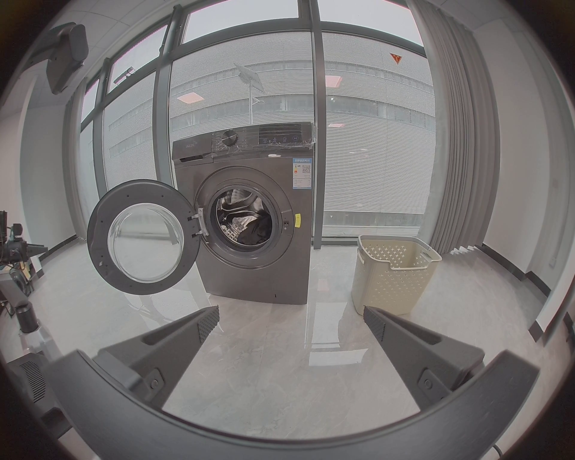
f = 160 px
Which has the larger distance to the camera, the spot at (x=279, y=100) or the spot at (x=232, y=222)?
spot at (x=279, y=100)

Is the spot at (x=294, y=165) farther from the camera than the spot at (x=176, y=105), or is it the other way around?
spot at (x=176, y=105)

Please compare the spot at (x=323, y=280) and the spot at (x=171, y=271) and say which is nearer to the camera.
spot at (x=171, y=271)

Range to the spot at (x=240, y=114) (inches)?
42.8

The spot at (x=294, y=165) to the spot at (x=171, y=271), how far (inches)?
25.6

